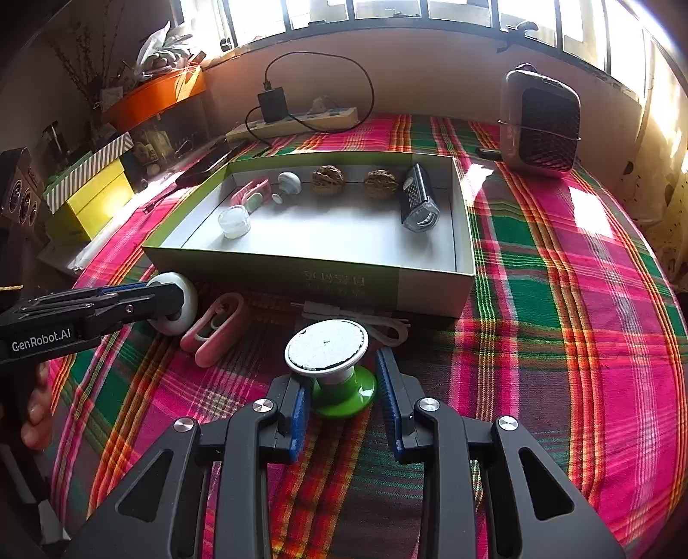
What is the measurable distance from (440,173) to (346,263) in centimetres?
15.2

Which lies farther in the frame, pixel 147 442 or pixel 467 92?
pixel 467 92

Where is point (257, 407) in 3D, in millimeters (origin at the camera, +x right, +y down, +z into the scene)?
(-27, 38, 77)

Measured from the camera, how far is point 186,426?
6.3 cm

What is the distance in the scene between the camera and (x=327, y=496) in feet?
0.30

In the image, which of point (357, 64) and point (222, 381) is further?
point (357, 64)

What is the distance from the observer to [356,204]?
22.2cm

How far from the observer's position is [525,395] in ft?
0.34

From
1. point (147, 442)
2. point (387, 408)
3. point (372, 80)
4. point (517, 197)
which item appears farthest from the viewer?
point (372, 80)

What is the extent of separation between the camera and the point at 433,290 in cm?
12.8

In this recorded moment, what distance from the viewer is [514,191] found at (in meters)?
0.22

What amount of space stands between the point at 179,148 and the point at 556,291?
699mm

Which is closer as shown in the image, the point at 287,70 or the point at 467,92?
the point at 467,92

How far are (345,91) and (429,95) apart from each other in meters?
0.17

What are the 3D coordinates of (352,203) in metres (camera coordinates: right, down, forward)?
(0.009, -0.075, 0.224)

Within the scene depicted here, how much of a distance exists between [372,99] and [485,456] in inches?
22.66

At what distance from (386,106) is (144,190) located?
1.722ft

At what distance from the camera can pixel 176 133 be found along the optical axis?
440mm

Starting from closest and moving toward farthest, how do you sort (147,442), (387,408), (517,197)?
(387,408) → (147,442) → (517,197)

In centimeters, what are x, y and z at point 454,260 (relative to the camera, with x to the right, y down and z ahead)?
(7.6, -1.9, 16.7)

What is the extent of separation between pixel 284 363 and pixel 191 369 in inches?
2.49

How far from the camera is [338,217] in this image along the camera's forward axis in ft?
0.70

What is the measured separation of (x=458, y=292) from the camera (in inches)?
4.88
